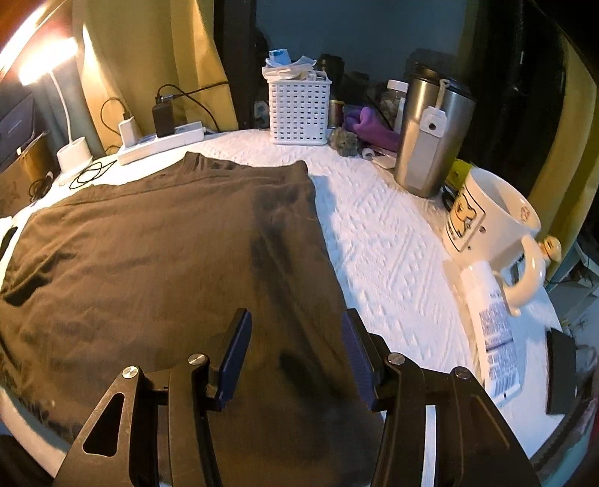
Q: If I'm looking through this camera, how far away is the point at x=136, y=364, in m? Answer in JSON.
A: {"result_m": 0.124}
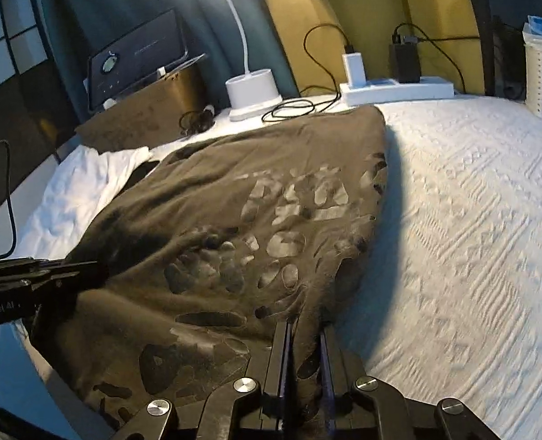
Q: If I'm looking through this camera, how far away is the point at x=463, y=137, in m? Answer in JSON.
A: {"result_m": 0.244}
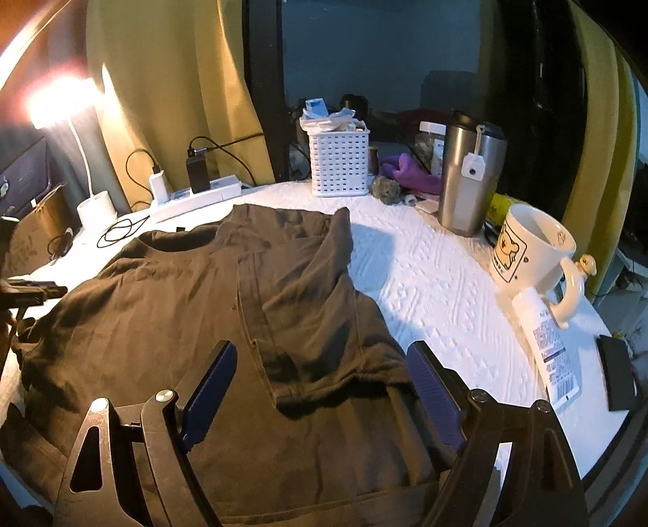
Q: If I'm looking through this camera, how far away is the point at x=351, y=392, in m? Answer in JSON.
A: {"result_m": 0.163}
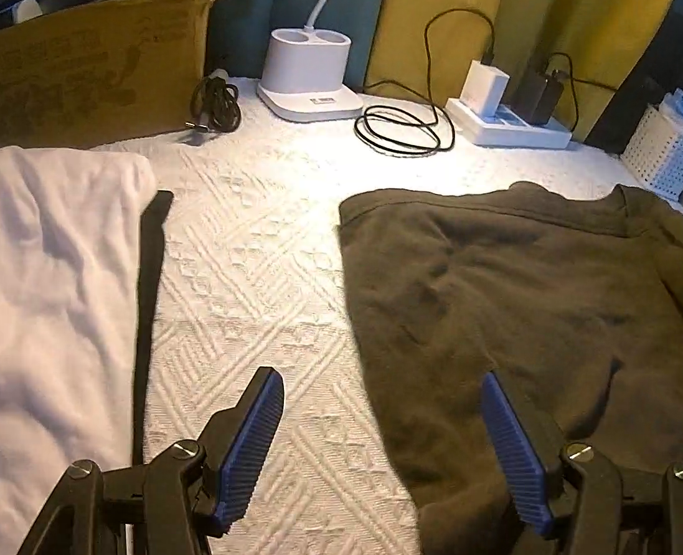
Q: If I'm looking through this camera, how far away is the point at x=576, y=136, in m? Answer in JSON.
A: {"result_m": 0.480}
